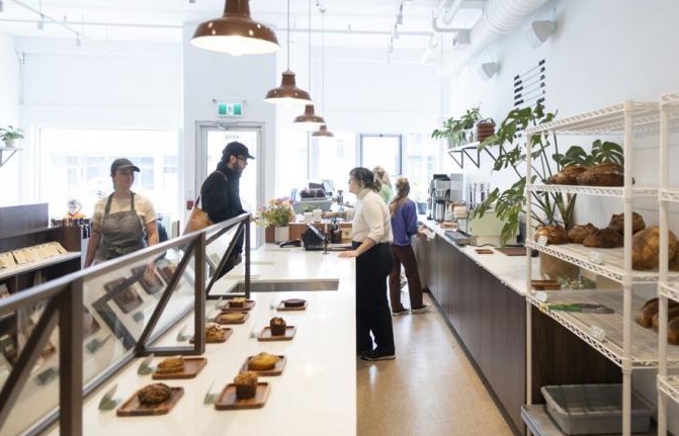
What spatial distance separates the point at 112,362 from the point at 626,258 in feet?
6.06

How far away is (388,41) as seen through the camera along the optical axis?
839 centimetres

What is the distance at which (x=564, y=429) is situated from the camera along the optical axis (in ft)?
8.42

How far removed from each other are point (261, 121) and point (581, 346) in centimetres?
576

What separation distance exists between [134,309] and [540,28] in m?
3.64

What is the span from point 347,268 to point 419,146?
239 inches

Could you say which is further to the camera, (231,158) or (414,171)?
(414,171)

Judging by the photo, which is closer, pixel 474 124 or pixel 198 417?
pixel 198 417

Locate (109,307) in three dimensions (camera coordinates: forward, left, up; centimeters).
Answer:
(164, 70, -27)

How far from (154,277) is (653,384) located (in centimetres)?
248

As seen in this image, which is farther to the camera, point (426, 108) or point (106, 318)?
point (426, 108)

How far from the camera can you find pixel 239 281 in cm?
333

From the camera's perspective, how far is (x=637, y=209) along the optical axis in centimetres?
284

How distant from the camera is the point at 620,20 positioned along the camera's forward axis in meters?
3.09

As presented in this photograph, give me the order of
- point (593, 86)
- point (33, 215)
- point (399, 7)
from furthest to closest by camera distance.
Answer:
point (399, 7) > point (33, 215) > point (593, 86)

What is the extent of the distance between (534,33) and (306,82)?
543 cm

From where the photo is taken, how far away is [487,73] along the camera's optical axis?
5.63m

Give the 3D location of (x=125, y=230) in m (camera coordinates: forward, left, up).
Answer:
(3.82, 1.53, -0.09)

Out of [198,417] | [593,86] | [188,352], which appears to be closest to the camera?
[198,417]

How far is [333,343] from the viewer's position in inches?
83.2

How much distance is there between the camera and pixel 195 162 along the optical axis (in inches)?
303

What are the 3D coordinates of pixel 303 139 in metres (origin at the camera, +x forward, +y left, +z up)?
(9.21, 0.63, 1.37)

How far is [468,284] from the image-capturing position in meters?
4.38
